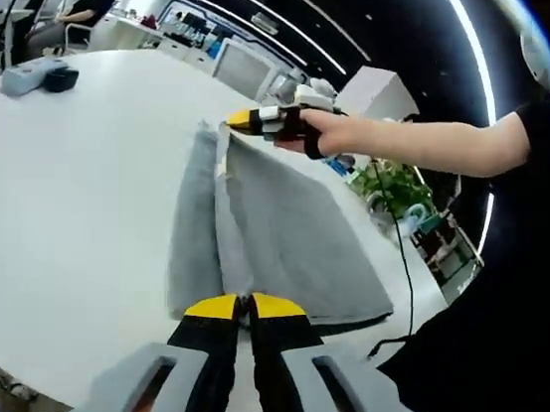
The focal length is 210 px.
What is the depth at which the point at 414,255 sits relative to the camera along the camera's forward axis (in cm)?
104.8

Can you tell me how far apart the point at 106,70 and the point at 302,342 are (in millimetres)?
512

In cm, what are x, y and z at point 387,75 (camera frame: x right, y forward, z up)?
(207.4, 281.7, 225.0)

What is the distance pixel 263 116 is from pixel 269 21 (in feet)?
20.964

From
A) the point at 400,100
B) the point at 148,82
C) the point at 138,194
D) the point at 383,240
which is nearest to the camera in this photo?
the point at 138,194

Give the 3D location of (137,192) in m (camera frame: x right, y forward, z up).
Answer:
(-0.120, 0.156, 0.012)

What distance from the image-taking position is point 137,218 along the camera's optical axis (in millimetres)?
139

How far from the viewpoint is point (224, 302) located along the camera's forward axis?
9.5cm

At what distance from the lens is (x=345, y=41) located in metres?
3.107

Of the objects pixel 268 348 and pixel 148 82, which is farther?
pixel 148 82

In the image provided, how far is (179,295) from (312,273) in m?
0.165

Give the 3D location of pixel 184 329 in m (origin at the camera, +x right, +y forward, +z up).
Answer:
(-0.035, 0.068, -0.050)

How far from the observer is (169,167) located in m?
0.210

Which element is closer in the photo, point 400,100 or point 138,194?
point 138,194

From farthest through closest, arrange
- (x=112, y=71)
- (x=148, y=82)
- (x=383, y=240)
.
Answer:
(x=383, y=240) > (x=148, y=82) > (x=112, y=71)

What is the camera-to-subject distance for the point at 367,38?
252.8 cm

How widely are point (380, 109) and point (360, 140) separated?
360.5 centimetres

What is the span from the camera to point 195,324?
2.88 inches

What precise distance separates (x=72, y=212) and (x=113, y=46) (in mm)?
3358

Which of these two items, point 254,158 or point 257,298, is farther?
point 254,158

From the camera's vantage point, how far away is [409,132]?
22.8cm

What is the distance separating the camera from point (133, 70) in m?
0.341

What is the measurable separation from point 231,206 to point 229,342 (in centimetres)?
17.8
